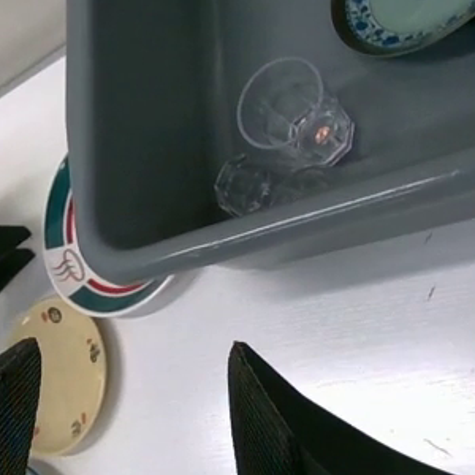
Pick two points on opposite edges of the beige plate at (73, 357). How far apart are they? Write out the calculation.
Actual size ≈ 14.5 cm
Edges: (47, 300), (77, 443)
Size in the image = √((77 − 47)² + (443 − 300)²) = 146 px
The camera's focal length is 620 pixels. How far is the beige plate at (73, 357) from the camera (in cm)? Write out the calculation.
Depth = focal length × actual size ÷ size in the image = 620 × 14.5 ÷ 146 = 61.6 cm
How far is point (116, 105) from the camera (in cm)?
44.5
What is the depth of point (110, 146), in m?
0.432
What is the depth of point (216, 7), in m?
0.557
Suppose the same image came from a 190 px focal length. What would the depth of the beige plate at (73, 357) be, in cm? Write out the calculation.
Depth = focal length × actual size ÷ size in the image = 190 × 14.5 ÷ 146 = 18.9 cm
